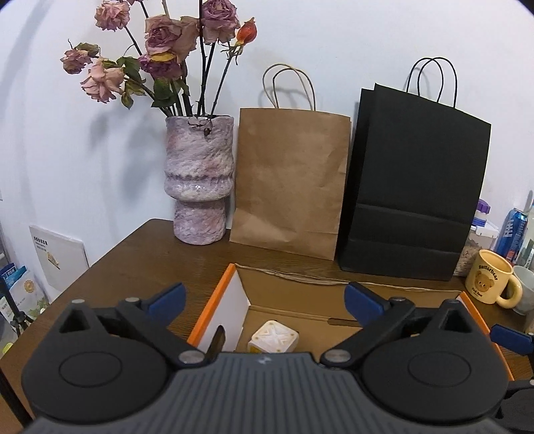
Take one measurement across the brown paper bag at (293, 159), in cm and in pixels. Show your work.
True span: about 20.4 cm
Edges: (237, 153), (346, 166)
Apparent span = sqrt((346 - 237)^2 + (166 - 153)^2) = 110 px
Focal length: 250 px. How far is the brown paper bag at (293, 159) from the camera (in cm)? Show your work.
Depth = focal length * true span / apparent span = 250 * 20.4 / 110 = 46.4 cm
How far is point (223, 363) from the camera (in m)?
0.056
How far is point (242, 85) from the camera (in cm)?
44.5
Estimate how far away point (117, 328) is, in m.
0.079
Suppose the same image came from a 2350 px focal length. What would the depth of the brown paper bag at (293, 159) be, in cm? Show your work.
Depth = focal length * true span / apparent span = 2350 * 20.4 / 110 = 435.8 cm
